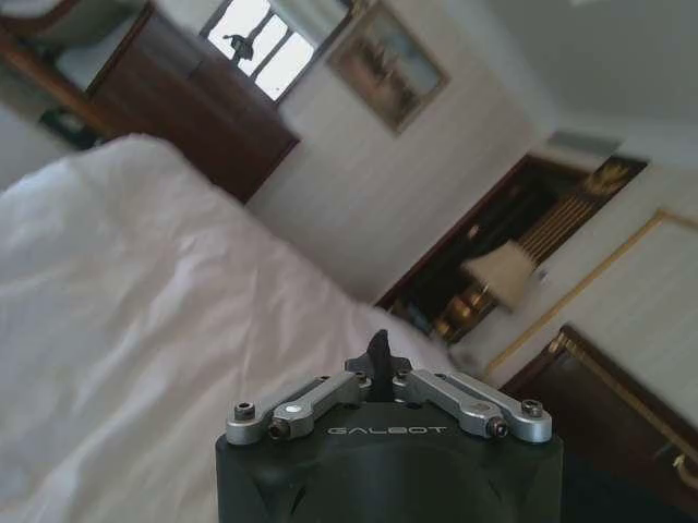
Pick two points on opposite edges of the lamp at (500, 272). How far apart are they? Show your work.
True size: about 32.7 cm
Edge pixels: (486, 289), (521, 249)
Size in the image = sqrt((521 - 486)^2 + (289 - 249)^2) = 53 px
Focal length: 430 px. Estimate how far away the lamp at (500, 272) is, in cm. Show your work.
Distance from the camera = focal length * true size / size in the image = 430 * 32.7 / 53 = 265.3 cm
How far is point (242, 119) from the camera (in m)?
2.75
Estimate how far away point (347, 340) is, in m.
1.32
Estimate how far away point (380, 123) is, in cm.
335.8
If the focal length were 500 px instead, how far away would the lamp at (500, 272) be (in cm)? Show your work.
Distance from the camera = focal length * true size / size in the image = 500 * 32.7 / 53 = 308.5 cm
